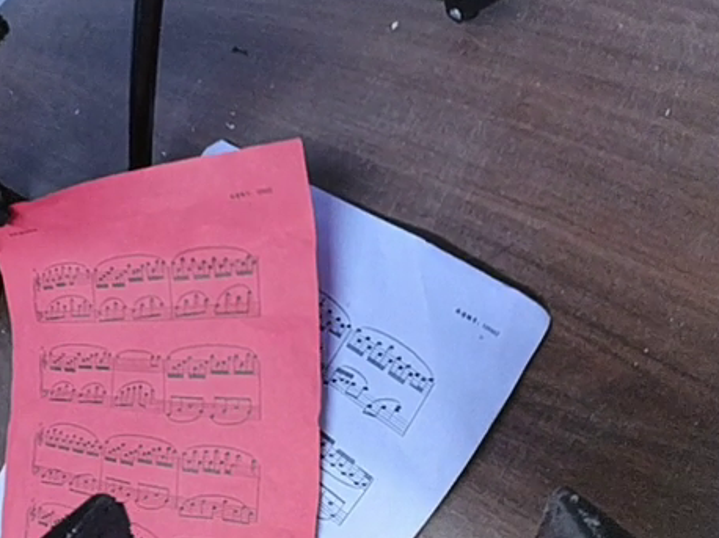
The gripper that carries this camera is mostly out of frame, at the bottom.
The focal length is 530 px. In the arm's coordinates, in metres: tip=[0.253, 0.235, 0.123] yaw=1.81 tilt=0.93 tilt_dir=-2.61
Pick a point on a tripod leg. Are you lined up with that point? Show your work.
Tripod leg: at (143, 113)
Going straight down, the gripper lands at: (436, 505)
Error right in the image: about -0.116 m
Error up in the image: about 0.179 m
Image right, in the arm's axes = (cos(yaw), sin(yaw)) = (cos(1.81), sin(1.81)) = (-0.237, 0.972)
Image up, in the arm's axes = (-sin(yaw), cos(yaw)) = (-0.972, -0.237)
Move = error right * image right + error up * image up = -0.116 * (-0.237, 0.972) + 0.179 * (-0.972, -0.237) = (-0.146, -0.155) m
Goal = tip + move = (0.253, 0.235) + (-0.146, -0.155) = (0.107, 0.080) m
Distance to move = sqrt((-0.146)^2 + (-0.155)^2) = 0.213 m
Lined up (within 0.02 m)? 0.213 >= 0.02, so no
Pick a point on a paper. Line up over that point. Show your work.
Paper: at (160, 284)
Going straight down, the gripper lands at: (436, 505)
Error right in the image: about -0.133 m
Error up in the image: about 0.110 m
Image right, in the arm's axes = (cos(yaw), sin(yaw)) = (cos(1.81), sin(1.81)) = (-0.237, 0.972)
Image up, in the arm's axes = (-sin(yaw), cos(yaw)) = (-0.972, -0.237)
Move = error right * image right + error up * image up = -0.133 * (-0.237, 0.972) + 0.110 * (-0.972, -0.237) = (-0.075, -0.155) m
Goal = tip + move = (0.253, 0.235) + (-0.075, -0.155) = (0.178, 0.080) m
Distance to move = sqrt((-0.075)^2 + (-0.155)^2) = 0.172 m
Lined up before the move (within 0.02 m)? 0.172 >= 0.02, so no
